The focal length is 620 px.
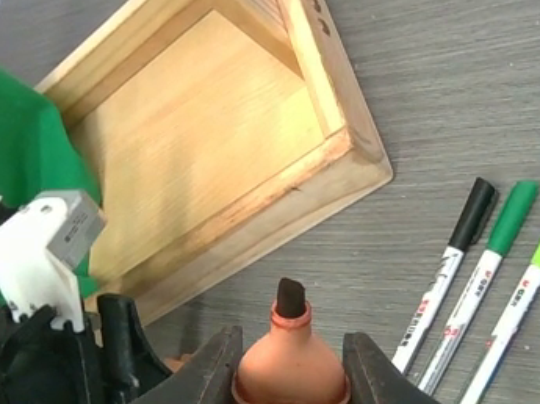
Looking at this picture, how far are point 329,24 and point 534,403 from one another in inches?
10.92

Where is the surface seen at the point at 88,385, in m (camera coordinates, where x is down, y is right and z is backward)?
(0.097, -0.095, -0.319)

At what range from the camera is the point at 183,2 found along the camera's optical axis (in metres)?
0.510

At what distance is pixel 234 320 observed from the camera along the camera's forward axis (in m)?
0.424

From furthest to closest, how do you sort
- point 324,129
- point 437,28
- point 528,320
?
point 437,28, point 324,129, point 528,320

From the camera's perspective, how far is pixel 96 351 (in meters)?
0.333

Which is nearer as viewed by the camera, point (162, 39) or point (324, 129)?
point (324, 129)

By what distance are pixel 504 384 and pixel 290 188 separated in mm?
160

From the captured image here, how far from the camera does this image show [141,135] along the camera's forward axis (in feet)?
1.749

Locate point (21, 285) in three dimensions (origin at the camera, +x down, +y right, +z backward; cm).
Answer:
(4.4, -13.0, -32.5)

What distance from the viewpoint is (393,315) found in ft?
1.161

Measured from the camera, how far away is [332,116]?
13.99 inches

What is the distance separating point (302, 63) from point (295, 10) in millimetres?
40

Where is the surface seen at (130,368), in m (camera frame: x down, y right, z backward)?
(0.094, -0.079, -0.343)

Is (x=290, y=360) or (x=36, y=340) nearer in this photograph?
(x=290, y=360)

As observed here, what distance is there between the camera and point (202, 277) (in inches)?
16.92

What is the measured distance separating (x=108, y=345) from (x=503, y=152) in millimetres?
246

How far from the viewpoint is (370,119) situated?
1.299 feet

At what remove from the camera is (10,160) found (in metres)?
0.515

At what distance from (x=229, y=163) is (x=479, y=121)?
184mm

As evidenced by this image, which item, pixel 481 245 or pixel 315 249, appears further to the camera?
pixel 315 249

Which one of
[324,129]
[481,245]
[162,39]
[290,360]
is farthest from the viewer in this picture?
[162,39]

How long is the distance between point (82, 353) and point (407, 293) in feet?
0.604
